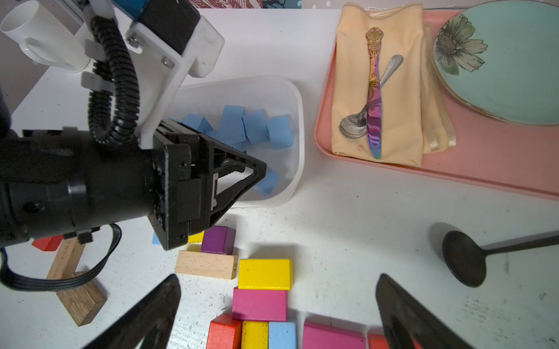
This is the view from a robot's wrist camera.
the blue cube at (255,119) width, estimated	30 millimetres
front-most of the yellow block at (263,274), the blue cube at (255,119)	the yellow block
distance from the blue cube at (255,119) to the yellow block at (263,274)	186 millimetres
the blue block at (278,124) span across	29 millimetres
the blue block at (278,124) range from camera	270 millimetres
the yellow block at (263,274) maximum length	59 millimetres
